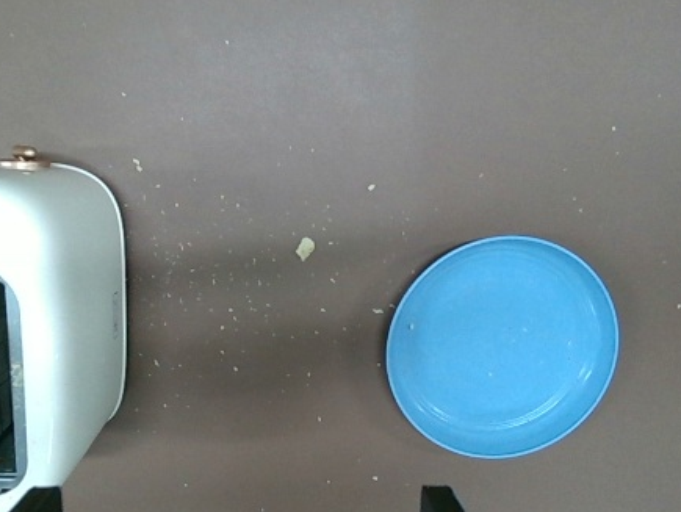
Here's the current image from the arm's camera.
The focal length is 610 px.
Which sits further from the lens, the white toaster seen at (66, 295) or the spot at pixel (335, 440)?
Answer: spot at pixel (335, 440)
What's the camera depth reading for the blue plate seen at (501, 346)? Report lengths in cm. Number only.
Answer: 54.7
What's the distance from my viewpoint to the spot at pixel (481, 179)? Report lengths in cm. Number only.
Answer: 52.3
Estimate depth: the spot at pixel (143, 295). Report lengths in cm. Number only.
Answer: 51.1
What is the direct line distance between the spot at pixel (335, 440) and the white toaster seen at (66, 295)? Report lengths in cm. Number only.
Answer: 28.9
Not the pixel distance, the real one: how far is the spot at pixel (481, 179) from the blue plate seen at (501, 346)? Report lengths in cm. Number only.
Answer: 14.8
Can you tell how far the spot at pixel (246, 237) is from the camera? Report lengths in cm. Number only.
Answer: 51.1
